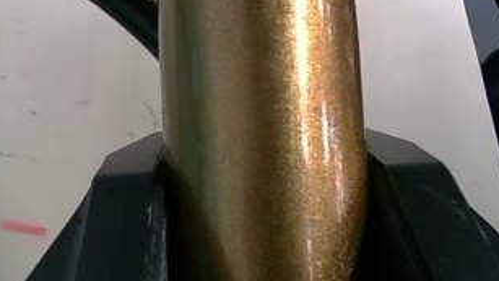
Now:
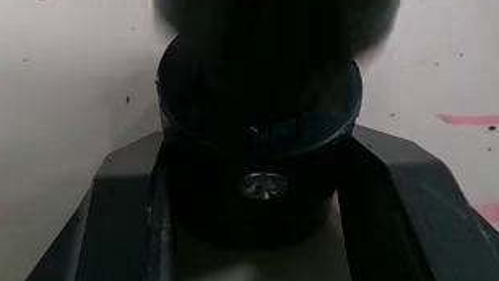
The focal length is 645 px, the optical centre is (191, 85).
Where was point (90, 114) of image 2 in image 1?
hidden
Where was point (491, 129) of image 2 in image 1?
out of view
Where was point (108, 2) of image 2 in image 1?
hidden
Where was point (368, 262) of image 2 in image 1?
on the gripper
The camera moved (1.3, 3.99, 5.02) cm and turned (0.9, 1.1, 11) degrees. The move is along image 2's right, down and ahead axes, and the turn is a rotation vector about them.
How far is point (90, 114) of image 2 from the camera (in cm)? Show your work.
Match in image 1: hidden, so can't triangulate
Depth by eye ≈ 11.6 cm
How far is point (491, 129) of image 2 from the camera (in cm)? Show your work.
Match in image 1: out of view, so can't triangulate
Depth by eye ≈ 11.6 cm
